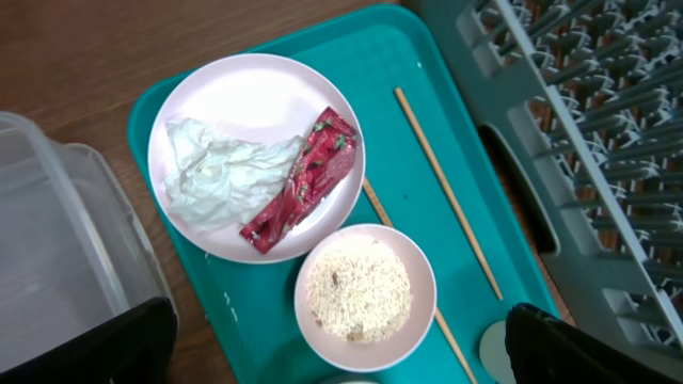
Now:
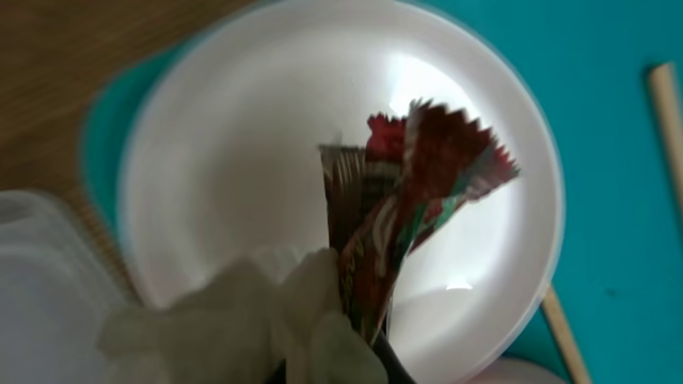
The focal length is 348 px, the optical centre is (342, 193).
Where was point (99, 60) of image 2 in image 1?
[139, 82]
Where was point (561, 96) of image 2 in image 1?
[358, 101]
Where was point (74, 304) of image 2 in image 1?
[103, 210]
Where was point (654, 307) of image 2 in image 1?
[424, 201]
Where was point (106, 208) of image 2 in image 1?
[132, 154]
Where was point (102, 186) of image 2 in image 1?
[132, 142]
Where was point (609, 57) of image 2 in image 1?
[375, 86]
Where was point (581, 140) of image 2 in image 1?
[371, 119]
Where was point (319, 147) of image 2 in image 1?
hidden
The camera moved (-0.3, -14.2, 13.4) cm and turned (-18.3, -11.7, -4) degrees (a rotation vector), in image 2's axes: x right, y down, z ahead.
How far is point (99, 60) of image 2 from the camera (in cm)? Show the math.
Same point in image 1: (139, 82)
Lens distortion: small
Corrected for the turn = (139, 82) rotated by (18.3, 11.7, 4) degrees = (213, -54)
Disparity in x = 213 - 99 = 114 px
Pixels from centre = 213 - 342 = -129 px
Depth = (focal length * move right - pixels from centre * move ahead) / disparity = (348 * (-0.3) - (-129) * 13.4) / 114 = (-104.4 - (-1728.6)) / 114 = 1624.2 / 114 = 14.2 cm
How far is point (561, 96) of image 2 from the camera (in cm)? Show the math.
Same point in image 1: (358, 101)
Lens distortion: small
Corrected for the turn = (358, 101) rotated by (18.3, 11.7, 4) degrees = (452, -36)
Disparity in y = -36 - 96 = -132 px
Pixels from centre = -36 - 193 = -229 px
Depth = (focal length * move down - pixels from centre * move ahead) / disparity = (348 * (-14.2) - (-229) * 13.4) / (-132) = (-4941.6 - (-3068.6)) / (-132) = -1873 / (-132) = 14.2 cm
